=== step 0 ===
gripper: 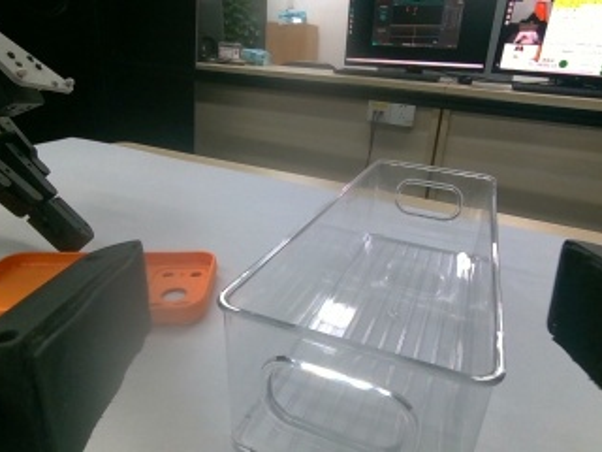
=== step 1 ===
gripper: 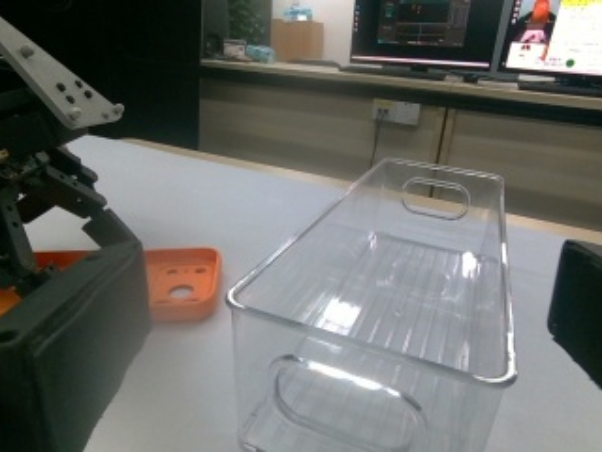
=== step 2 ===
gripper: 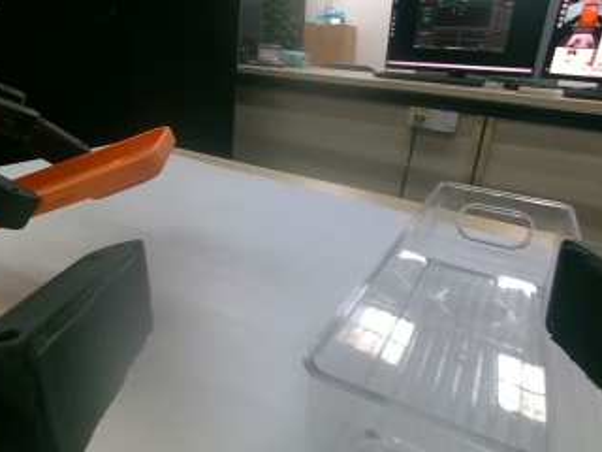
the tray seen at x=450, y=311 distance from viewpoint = 29.4 cm
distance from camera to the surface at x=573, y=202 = 135.2 cm
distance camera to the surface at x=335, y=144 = 165.8 cm
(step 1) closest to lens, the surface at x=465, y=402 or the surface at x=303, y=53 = the surface at x=465, y=402
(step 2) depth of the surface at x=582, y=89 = 145.3 cm
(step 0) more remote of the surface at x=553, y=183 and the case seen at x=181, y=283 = the surface at x=553, y=183
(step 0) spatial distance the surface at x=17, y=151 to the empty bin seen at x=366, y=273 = 27.5 cm
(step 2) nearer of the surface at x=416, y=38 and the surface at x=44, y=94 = the surface at x=44, y=94
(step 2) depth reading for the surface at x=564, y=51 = 146.7 cm
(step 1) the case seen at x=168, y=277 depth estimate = 29.2 cm
